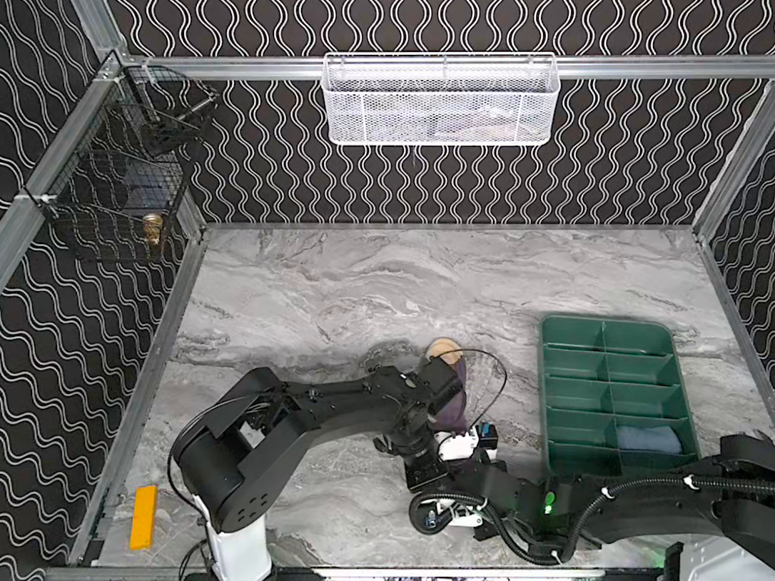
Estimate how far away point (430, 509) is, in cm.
73.2
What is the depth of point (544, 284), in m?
1.133
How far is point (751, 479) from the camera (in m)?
0.507
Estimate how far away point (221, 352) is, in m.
1.028
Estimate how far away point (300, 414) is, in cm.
49.1
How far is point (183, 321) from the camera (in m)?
1.075
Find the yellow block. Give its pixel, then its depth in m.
(142, 527), 0.821 m
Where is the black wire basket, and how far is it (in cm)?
(117, 193), 94.8 cm
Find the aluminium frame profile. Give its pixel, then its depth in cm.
(105, 26), 87.7 cm
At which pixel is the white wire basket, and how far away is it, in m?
(364, 97), 0.872 m
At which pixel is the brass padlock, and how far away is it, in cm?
(153, 223), 83.4 cm
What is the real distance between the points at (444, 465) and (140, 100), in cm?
83.5
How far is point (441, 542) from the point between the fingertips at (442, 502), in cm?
5.9
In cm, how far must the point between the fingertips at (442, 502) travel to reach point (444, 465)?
10.5
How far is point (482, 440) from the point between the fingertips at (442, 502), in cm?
14.4
